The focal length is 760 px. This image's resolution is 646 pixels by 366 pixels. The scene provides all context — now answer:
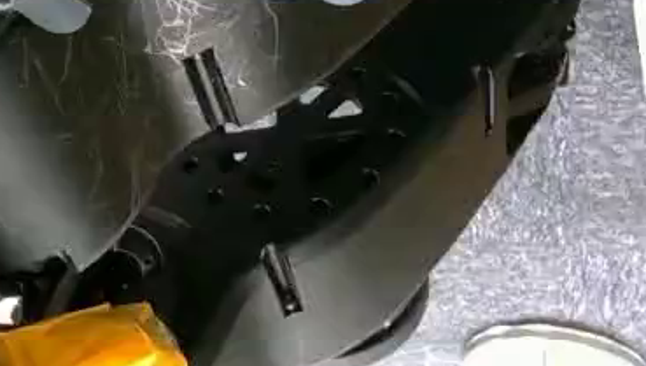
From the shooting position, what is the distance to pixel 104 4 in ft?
0.656

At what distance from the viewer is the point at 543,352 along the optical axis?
3.921ft

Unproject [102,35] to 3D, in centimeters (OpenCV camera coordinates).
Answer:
(-6.2, -4.1, 20.4)

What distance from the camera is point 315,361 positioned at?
0.390 metres

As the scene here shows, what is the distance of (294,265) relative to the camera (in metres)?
0.328

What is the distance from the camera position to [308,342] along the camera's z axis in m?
0.364

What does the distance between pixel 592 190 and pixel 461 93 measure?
0.662 m

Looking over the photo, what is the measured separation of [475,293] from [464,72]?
33.30 inches

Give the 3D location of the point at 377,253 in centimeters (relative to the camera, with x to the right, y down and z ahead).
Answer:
(2.3, 3.2, 35.1)

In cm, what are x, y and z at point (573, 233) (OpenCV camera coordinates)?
(31.3, 6.6, 104.1)

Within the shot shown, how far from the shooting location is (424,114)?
36.2cm

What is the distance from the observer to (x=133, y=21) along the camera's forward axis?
211mm

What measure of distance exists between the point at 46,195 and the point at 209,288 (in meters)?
0.128

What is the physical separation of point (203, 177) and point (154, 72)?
0.429 feet

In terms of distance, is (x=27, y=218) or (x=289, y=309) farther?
(x=289, y=309)

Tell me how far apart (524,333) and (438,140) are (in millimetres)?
900

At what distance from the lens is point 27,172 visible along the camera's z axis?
19.3cm

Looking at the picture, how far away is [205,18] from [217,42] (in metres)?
0.010

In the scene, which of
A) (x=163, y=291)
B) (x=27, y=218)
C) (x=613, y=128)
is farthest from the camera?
(x=613, y=128)

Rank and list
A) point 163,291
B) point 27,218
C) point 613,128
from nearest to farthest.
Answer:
point 27,218
point 163,291
point 613,128

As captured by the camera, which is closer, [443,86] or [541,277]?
[443,86]

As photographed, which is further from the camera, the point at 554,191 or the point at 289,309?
the point at 554,191

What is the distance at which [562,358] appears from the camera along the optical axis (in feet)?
3.908
